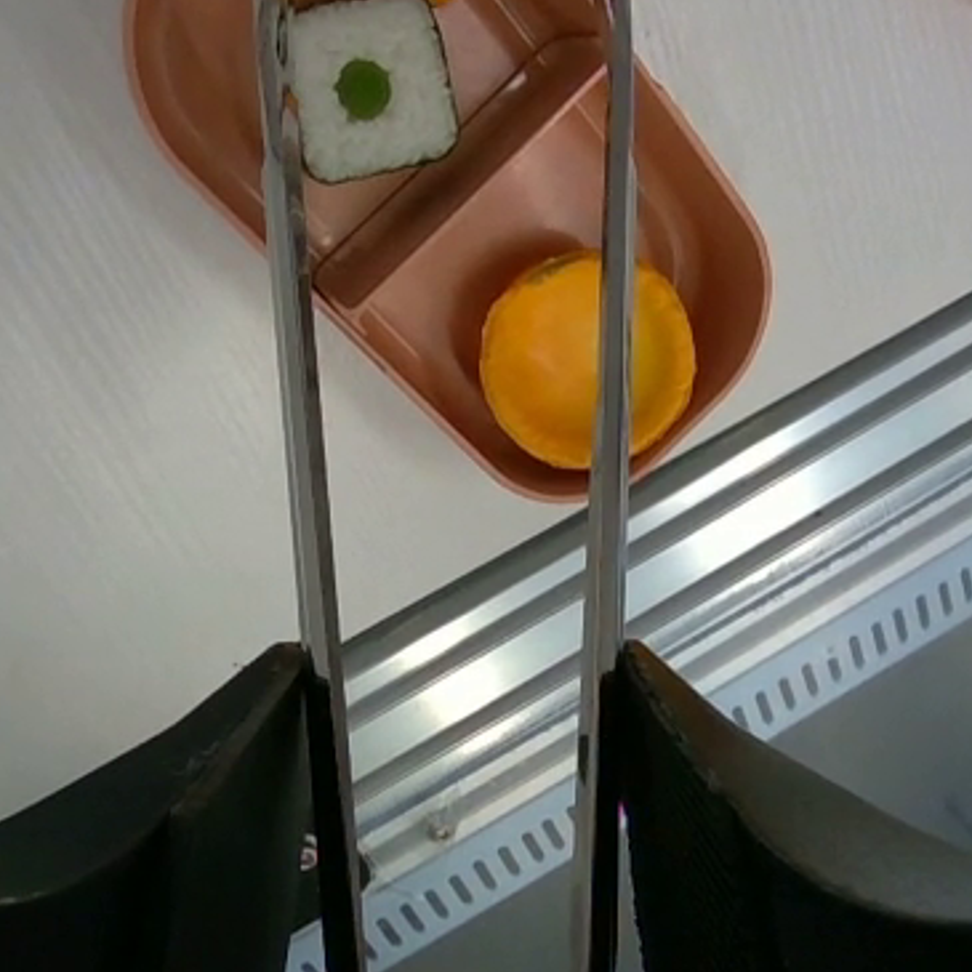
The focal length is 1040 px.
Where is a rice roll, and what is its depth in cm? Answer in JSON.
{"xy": [374, 91], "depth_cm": 26.0}
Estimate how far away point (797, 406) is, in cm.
36.9
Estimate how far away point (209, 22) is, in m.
0.26
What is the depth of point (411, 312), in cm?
30.0
